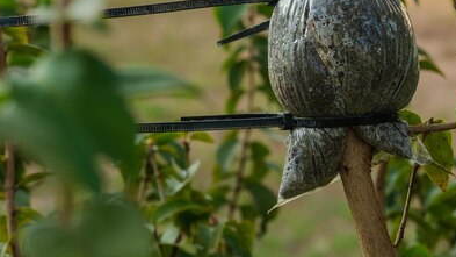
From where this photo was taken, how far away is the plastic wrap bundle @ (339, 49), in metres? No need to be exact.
0.76 meters
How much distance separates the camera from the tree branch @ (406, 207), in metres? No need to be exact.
0.83 meters
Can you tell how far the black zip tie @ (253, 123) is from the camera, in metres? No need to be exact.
0.77 meters
